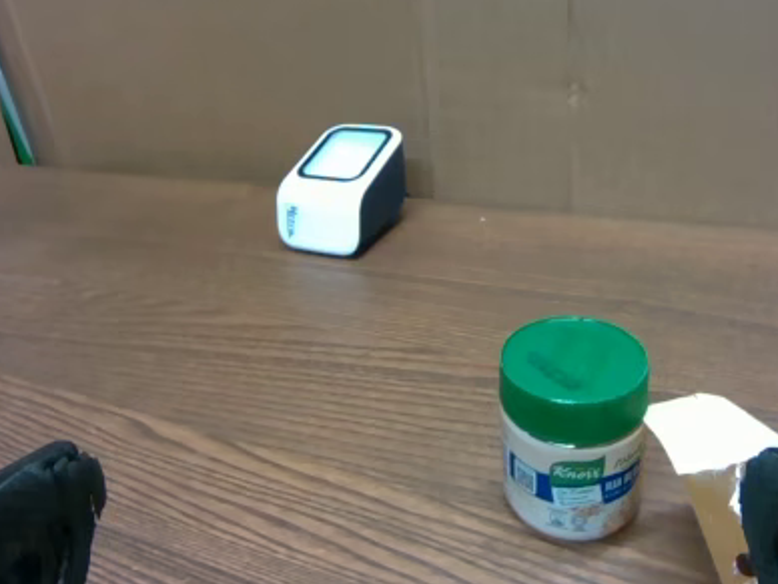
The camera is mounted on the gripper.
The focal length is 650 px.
**Question:** For alignment with the green lid at 574,362, what lateral step should the arm take? A rough figure will do.
**Answer:** Right by 6 cm

**Question:** How far in front of the tool tip does the green lid at 574,362 sit along the approach axis, ignoring sideways offset? A rough figure will do.
**Answer:** 17 cm

